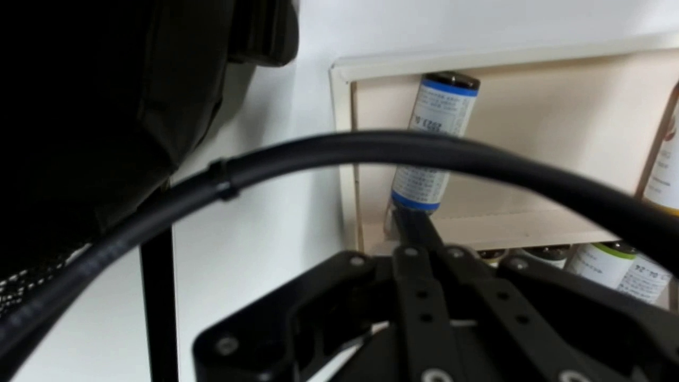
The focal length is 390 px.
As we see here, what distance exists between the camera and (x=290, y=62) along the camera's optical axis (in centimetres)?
18.2

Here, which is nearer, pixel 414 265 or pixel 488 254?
pixel 414 265

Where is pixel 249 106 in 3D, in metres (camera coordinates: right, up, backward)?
(-0.045, 0.043, -0.191)

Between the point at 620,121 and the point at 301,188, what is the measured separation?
160mm

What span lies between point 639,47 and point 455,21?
0.274 feet

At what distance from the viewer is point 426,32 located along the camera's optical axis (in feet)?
0.577

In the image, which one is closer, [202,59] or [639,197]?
[202,59]

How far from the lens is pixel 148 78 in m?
0.120

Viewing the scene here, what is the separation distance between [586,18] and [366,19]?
0.318 ft

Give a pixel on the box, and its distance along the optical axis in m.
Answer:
(344, 122), 0.187 m

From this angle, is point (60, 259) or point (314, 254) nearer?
point (60, 259)

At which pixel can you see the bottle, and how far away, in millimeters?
(443, 109), 173 millimeters

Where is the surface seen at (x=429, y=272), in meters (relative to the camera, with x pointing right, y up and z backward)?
(0.026, -0.023, -0.114)

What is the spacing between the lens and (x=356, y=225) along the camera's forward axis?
20.6 centimetres

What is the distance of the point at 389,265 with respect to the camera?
0.128 meters

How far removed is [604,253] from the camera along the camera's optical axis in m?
0.204

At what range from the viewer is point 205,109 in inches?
5.84

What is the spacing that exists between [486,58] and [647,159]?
3.95 inches

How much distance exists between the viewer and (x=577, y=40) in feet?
0.575
